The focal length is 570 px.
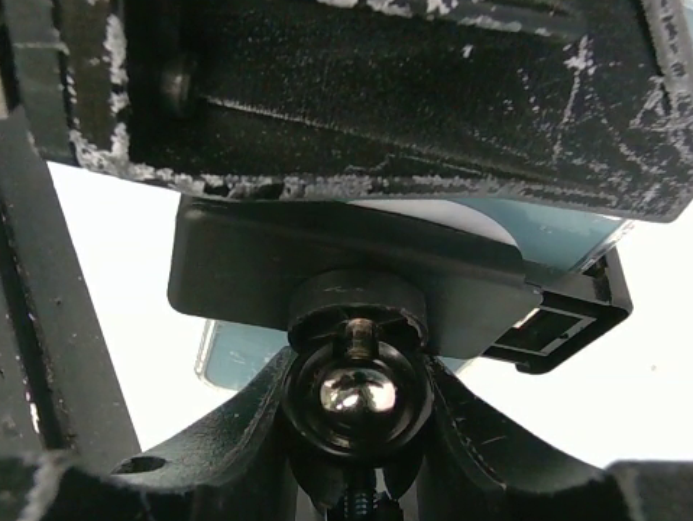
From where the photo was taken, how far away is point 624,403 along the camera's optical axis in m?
0.270

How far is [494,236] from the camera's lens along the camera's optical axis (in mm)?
121

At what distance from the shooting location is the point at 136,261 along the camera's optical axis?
312mm

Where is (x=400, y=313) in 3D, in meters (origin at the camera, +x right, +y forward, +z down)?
(0.010, 0.110, 0.010)

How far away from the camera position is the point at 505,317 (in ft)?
0.407

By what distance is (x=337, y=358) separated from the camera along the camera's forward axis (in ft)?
0.334

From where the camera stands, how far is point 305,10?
0.207 ft

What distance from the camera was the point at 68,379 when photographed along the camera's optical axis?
0.292 m

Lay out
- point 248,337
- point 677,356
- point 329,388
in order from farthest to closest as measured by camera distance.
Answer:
point 677,356 > point 248,337 > point 329,388

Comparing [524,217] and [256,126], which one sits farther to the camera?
[524,217]

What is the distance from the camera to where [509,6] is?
0.066 meters

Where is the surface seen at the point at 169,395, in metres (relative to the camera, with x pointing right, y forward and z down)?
(-0.088, 0.282, 0.068)

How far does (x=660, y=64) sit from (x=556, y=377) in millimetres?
232

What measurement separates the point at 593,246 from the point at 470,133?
0.204ft

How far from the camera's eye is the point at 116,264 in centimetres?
31.2

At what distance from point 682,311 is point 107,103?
306 millimetres

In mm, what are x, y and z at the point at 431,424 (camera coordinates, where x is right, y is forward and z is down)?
(14, 93, 28)

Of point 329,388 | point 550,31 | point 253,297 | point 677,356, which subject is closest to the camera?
point 550,31

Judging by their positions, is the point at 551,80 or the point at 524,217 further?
the point at 524,217

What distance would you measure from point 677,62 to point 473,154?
0.090ft

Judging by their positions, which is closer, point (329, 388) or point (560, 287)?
point (329, 388)

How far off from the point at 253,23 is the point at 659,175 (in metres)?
0.058

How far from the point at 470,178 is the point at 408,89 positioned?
0.016m
